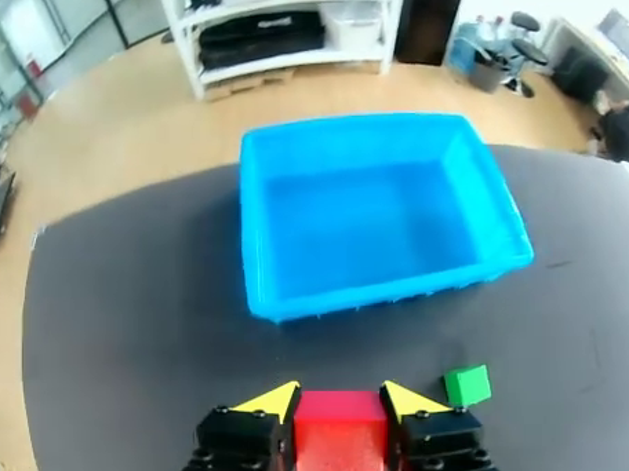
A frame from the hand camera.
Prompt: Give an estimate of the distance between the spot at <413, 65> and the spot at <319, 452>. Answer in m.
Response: 2.058 m or so.

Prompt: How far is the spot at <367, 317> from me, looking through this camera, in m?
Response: I'd say 0.246 m.

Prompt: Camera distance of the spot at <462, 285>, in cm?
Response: The camera is 24.2 cm from the spot at <462, 285>.

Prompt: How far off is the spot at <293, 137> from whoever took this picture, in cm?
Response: It's roughly 25.9 cm from the lens.

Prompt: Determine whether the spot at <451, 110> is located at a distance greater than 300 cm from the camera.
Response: nope

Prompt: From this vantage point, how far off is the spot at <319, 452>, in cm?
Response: 7.5 cm.

